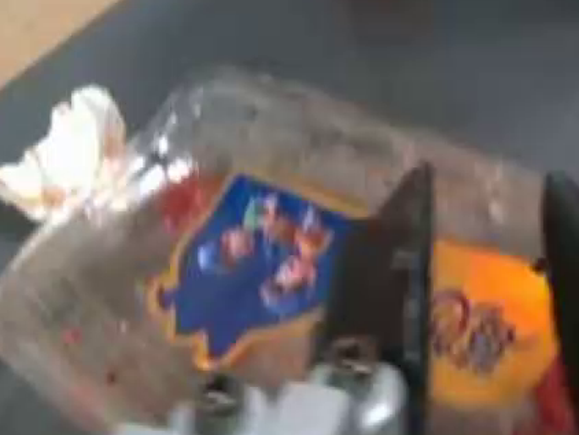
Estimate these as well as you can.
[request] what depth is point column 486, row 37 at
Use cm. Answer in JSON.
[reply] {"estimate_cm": 30.9}
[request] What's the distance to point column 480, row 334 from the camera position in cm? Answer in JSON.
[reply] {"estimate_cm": 16.8}
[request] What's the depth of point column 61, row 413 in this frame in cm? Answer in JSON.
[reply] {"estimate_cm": 24.1}
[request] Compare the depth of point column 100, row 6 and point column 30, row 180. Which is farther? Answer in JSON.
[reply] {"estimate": "point column 100, row 6"}
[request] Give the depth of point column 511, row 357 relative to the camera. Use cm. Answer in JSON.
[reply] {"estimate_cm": 16.3}
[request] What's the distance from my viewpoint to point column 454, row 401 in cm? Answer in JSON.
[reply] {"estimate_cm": 16.3}
